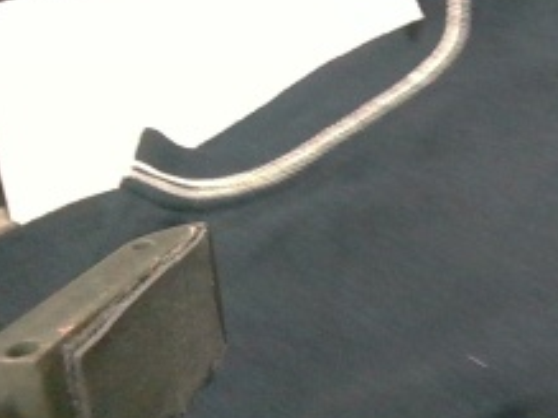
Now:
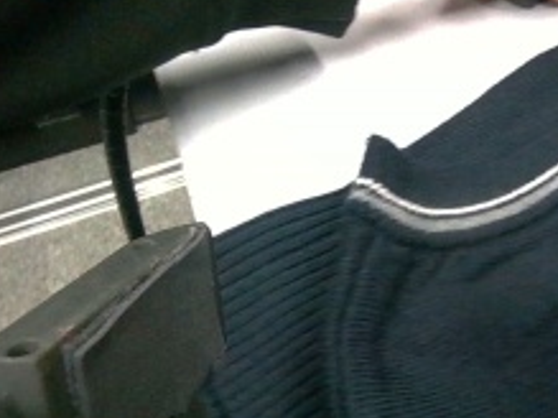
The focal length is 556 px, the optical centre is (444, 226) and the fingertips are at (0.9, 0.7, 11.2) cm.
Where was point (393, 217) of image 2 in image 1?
[162, 189]
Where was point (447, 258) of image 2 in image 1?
[207, 217]
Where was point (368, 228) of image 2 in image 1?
[138, 198]
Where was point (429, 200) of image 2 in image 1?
[194, 173]
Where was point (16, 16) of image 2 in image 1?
out of view
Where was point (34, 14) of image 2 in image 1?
out of view
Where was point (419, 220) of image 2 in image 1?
[184, 190]
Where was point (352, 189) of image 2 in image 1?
[127, 171]
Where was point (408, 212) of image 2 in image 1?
[176, 185]
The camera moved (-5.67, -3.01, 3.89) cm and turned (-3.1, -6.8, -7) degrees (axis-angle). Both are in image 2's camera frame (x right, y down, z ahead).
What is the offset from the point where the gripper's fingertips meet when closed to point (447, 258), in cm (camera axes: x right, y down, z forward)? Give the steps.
Match in image 1: (207, 217)
Lens distortion: small
With the camera's turn undone = (207, 217) rotated by (3.1, 6.8, 7) degrees = (285, 164)
Shift in x = 285 - 447 = -162 px
Pixels from centre = 285 - 444 = -159 px
Depth = (focal length × move right - pixels from centre × move ahead) / shift = (556 × (-5.67) - (-159) × 3.89) / (-162) = (-3152.52 - (-618.51)) / (-162) = -2534.01 / (-162) = 15.6 cm
Right of the camera = (x - centre x) × depth / focal length = (447 - 444) × 15.6 / 556 = 0.1 cm
Down from the camera = (y - centre y) × depth / focal length = (258 - 226) × 15.6 / 556 = 0.9 cm
From the fingertips = (right, down, depth) - fingertips = (0.1, 0.9, 15.6) - (0.9, 0.7, 11.2) = (-0.8, 0.2, 4.4) cm
Would the fingertips close on that exact spot? no
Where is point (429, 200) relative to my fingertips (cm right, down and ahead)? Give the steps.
Match in image 1: (194, 173)
Lens distortion: small
With the camera's turn undone = (194, 173) rotated by (3.1, 6.8, 7) degrees = (278, 120)
Shift in x = 278 - 429 = -151 px
Pixels from centre = 278 - 444 = -166 px
Depth = (focal length × move right - pixels from centre × move ahead) / shift = (556 × (-5.67) - (-166) × 3.89) / (-151) = (-3152.52 - (-645.74)) / (-151) = -2506.78 / (-151) = 16.6 cm
Right of the camera = (x - centre x) × depth / focal length = (429 - 444) × 16.6 / 556 = -0.4 cm
Down from the camera = (y - centre y) × depth / focal length = (200 - 226) × 16.6 / 556 = -0.8 cm
From the fingertips = (right, down, depth) - fingertips = (-0.4, -0.8, 16.6) - (0.9, 0.7, 11.2) = (-1.3, -1.5, 5.4) cm
Would the fingertips close on that exact spot? no
